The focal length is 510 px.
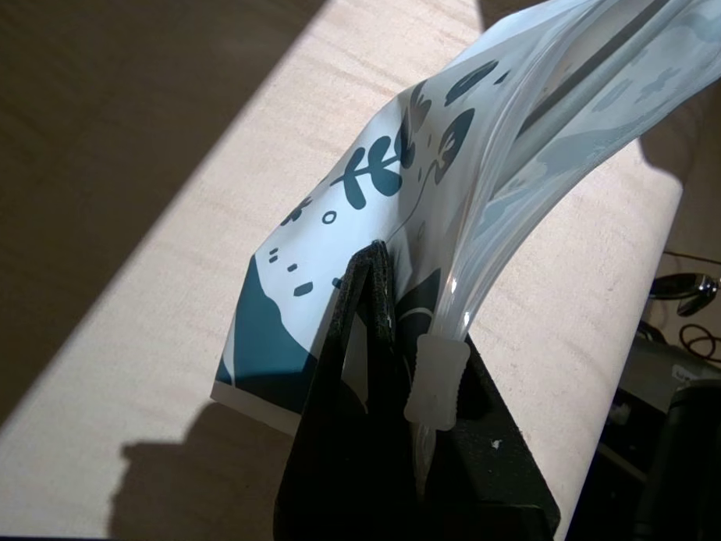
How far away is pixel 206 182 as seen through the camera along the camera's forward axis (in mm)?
205

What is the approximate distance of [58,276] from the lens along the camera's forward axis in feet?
0.595

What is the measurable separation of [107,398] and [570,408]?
177 mm

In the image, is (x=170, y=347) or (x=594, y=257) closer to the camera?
(x=170, y=347)

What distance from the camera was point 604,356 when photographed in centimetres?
22.0

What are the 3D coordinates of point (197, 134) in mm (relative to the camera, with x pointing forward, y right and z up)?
(211, -68, 57)

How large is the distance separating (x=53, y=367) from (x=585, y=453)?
0.203 metres

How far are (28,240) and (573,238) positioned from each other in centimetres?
22.4

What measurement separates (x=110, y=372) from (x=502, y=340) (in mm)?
150

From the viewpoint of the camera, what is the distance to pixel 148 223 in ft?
0.640

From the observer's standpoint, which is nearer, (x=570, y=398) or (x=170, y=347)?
(x=170, y=347)

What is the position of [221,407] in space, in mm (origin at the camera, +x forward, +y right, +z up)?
(180, -49, -49)

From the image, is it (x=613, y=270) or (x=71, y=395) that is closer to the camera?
(x=71, y=395)

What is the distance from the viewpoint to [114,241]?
0.190 meters

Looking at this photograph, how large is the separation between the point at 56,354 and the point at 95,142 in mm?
85

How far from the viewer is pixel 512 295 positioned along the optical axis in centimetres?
21.8

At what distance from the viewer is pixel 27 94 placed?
0.201 meters

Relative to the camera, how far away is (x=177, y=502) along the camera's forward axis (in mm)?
168

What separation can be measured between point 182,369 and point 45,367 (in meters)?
0.046

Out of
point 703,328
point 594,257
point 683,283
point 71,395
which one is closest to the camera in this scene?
point 71,395

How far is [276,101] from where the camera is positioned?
22.4cm

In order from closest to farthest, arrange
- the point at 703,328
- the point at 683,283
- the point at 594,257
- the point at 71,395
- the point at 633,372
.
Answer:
the point at 71,395, the point at 594,257, the point at 683,283, the point at 633,372, the point at 703,328

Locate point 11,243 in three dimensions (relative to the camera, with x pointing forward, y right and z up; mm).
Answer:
(181, -127, 10)
